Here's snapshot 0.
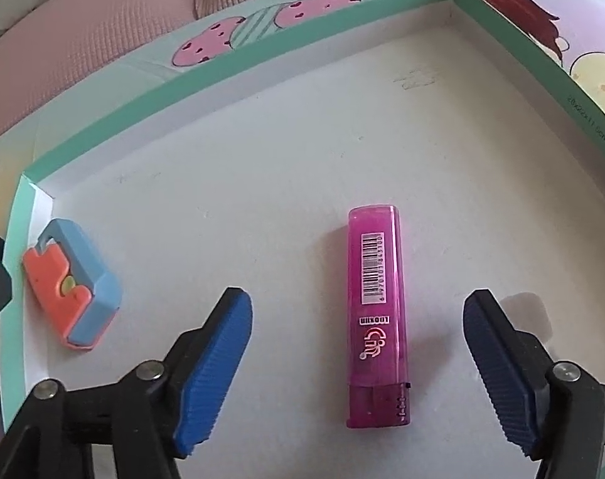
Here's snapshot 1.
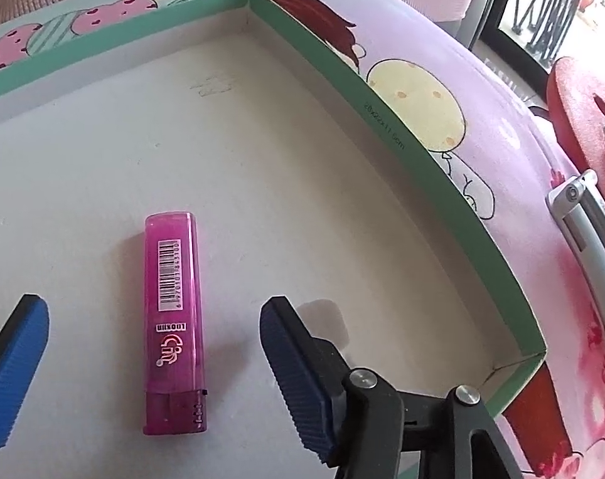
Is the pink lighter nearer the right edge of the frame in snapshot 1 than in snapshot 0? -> No
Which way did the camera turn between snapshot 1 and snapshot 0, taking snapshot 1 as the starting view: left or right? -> Left
